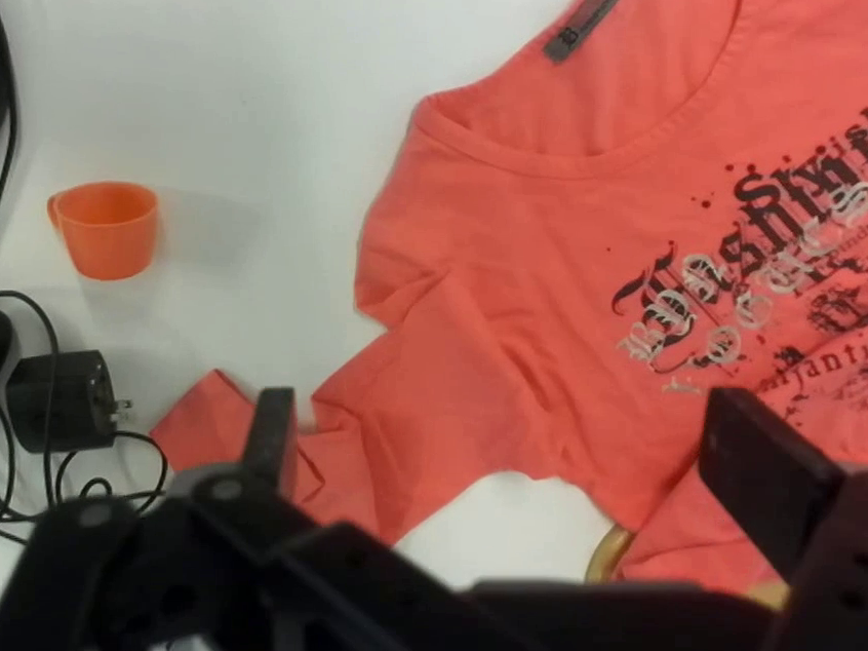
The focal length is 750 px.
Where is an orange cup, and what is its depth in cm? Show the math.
Pixel: (106, 232)
Edges: (56, 231), (157, 231)
Span in pixels = 157 - 56 = 101 px
Real span ~ 5.4 cm
Depth = focal length * real span / span in pixels = 750 * 5.4 / 101 = 40.1 cm
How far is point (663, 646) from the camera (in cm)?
8.6
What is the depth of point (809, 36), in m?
0.41
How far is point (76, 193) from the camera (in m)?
0.44
